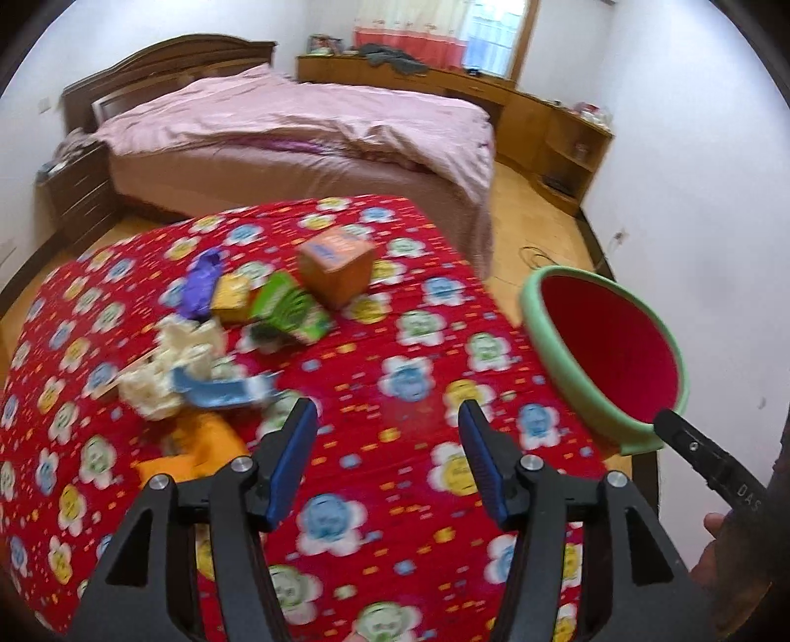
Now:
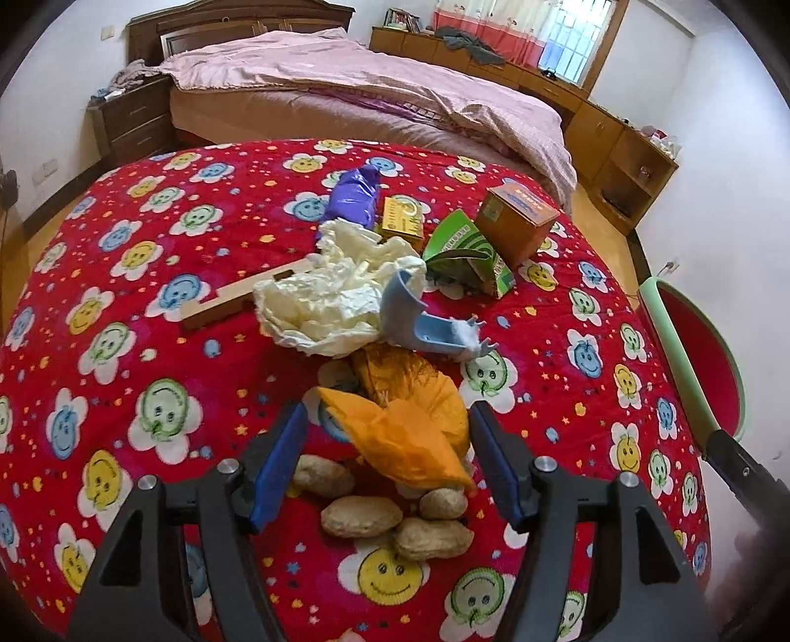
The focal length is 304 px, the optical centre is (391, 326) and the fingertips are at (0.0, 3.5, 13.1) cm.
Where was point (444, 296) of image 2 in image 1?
[260, 353]
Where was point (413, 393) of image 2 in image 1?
[197, 446]
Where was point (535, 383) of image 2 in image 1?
[337, 417]
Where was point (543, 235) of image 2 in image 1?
[359, 272]
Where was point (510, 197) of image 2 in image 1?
[317, 248]
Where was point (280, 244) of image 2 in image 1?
[154, 330]
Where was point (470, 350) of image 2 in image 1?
[256, 399]
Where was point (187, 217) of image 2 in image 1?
[103, 315]
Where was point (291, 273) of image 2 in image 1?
[151, 358]
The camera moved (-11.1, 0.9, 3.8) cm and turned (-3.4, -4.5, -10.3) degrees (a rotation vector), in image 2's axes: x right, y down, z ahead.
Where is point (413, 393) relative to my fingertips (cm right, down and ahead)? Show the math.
In image 1: (197, 446)
Lens distortion: too large to triangulate
Depth by eye: about 11.2 cm
Right of the camera = (x - centre x) * depth / focal length = (413 - 391) * 11.2 / 304 = 0.8 cm
Down from the camera = (y - centre y) * depth / focal length = (393 - 326) * 11.2 / 304 = 2.5 cm
Offset = (right, down, depth) - fingertips = (0.8, 2.5, 11.2) - (0.0, 3.5, 13.1) = (0.8, -1.0, -1.9) cm
Would closing now pinch that exact spot? maybe
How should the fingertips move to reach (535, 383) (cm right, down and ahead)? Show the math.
In image 1: (337, 417)
Lens distortion: too large to triangulate
Depth by eye: about 15.5 cm
Right of the camera: about 8.1 cm
Down from the camera: about 3.2 cm
Offset = (right, down, depth) - fingertips = (8.1, 3.2, 15.5) - (0.0, 3.5, 13.1) = (8.1, -0.3, 2.4) cm
Would closing now pinch that exact spot? no
